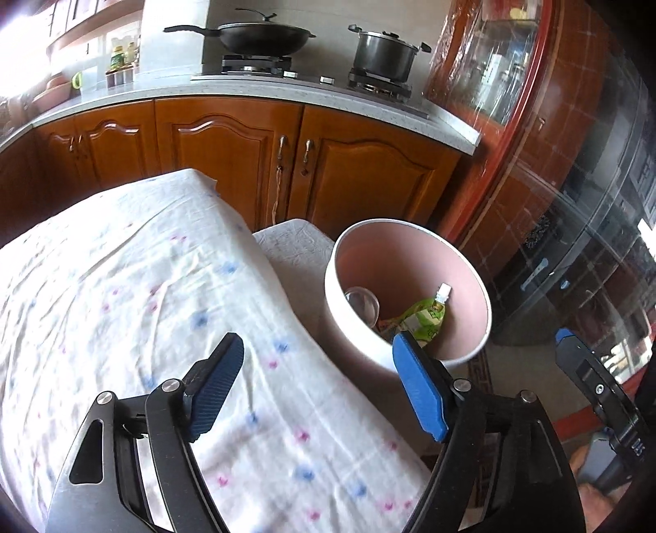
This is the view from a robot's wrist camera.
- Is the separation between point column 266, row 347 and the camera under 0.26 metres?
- yes
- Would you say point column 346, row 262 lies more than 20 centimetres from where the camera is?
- yes
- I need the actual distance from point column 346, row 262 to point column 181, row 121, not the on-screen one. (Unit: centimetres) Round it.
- 65 centimetres or so.
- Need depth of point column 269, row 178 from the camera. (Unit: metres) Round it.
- Looks like 0.70 metres.
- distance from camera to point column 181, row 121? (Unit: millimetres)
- I'd say 567 millimetres.
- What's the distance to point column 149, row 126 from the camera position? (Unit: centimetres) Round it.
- 57 centimetres or so.
